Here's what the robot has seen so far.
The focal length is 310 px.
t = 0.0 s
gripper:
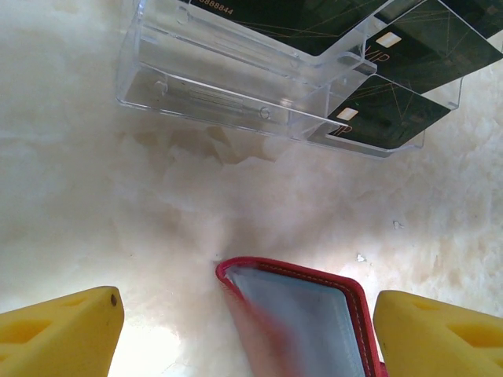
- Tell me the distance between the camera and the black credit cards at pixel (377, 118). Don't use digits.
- Seven inches
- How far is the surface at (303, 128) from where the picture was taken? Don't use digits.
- Eight inches
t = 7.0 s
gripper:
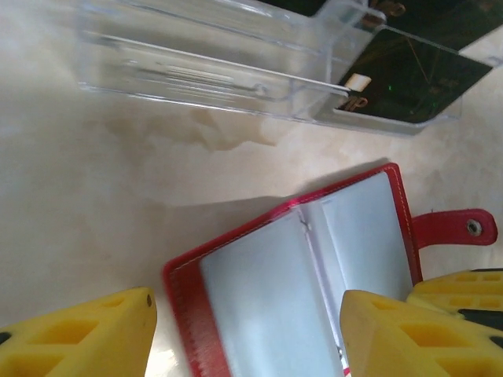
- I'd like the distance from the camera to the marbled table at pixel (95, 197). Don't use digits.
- Five inches
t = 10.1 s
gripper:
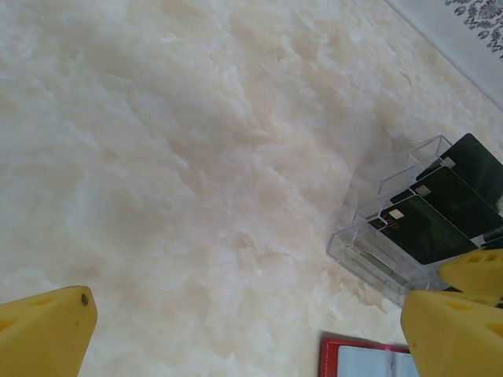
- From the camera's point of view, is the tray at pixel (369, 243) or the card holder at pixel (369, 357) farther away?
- The tray
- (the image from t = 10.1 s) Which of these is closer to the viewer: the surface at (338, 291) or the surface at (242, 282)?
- The surface at (242, 282)
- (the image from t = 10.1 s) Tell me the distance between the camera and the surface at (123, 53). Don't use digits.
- Ten inches
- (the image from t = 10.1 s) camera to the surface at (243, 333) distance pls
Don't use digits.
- Nine inches
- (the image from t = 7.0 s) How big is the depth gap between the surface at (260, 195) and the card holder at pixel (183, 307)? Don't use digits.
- One inch
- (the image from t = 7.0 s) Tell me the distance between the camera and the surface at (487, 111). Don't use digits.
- Ten inches
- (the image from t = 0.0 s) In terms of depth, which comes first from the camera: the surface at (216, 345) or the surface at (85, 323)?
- The surface at (85, 323)
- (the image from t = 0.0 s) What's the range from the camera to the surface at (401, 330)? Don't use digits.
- Three inches
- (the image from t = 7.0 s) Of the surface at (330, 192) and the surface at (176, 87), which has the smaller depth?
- The surface at (176, 87)
